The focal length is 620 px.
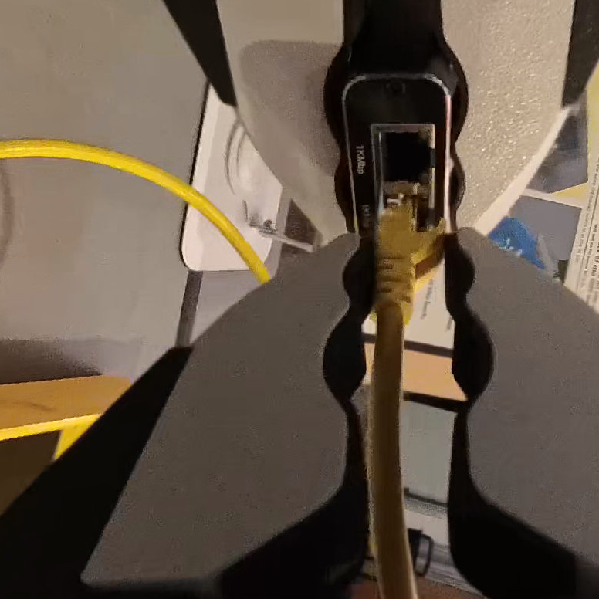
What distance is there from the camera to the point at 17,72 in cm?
38.1

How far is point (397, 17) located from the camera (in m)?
0.137

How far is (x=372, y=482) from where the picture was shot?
0.345 ft

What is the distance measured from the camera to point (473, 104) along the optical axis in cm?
13.1

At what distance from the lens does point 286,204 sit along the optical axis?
0.722 metres

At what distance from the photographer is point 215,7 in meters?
0.127

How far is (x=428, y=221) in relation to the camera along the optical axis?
0.451 ft

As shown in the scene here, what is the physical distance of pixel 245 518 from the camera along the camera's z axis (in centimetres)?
7.3
